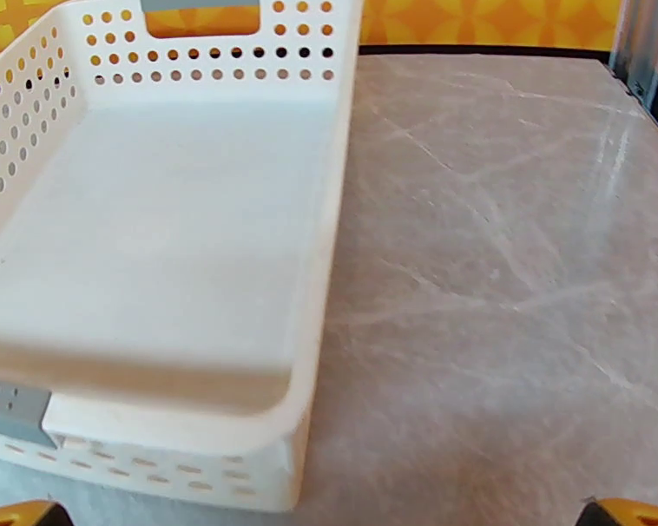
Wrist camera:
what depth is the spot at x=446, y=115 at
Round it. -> 0.36m
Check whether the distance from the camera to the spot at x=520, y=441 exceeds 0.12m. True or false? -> true
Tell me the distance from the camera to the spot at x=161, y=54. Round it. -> 0.36m
